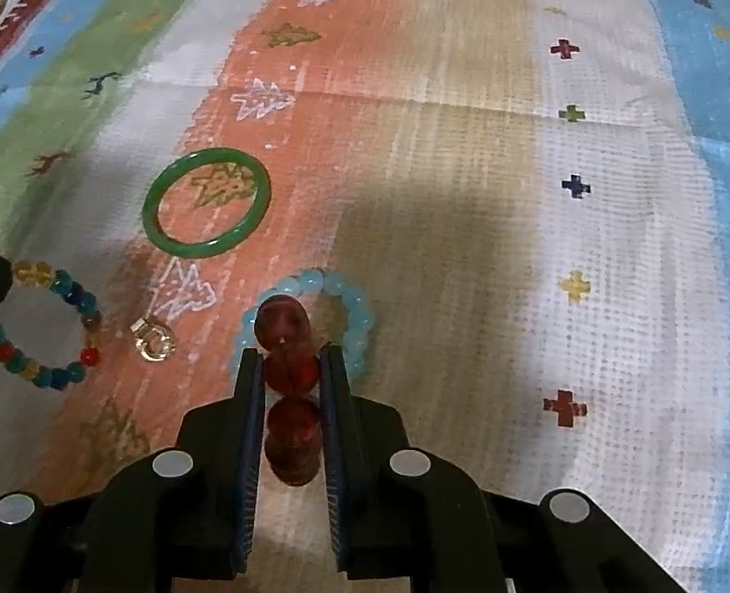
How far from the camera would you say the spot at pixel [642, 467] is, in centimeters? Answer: About 18.5 centimeters.
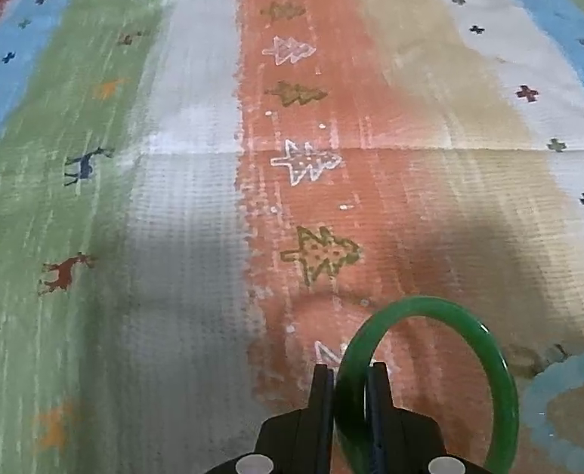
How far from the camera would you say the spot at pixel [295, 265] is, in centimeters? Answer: About 24.3 centimeters.
